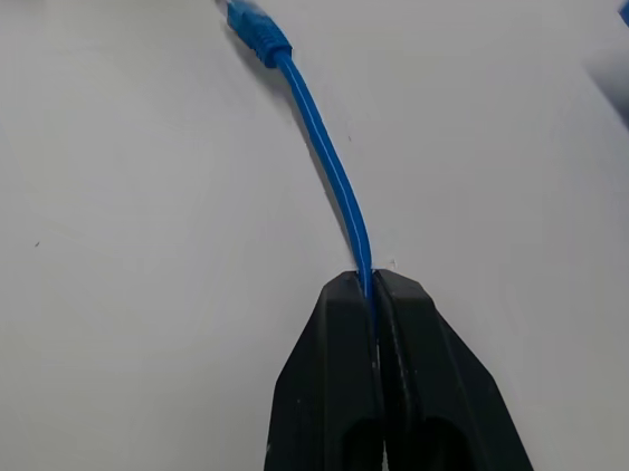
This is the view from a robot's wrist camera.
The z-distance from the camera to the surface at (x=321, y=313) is 7.9 centimeters.
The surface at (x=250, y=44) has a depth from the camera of 13.2 centimeters.
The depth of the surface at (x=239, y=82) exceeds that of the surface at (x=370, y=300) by 4.9 centimeters.
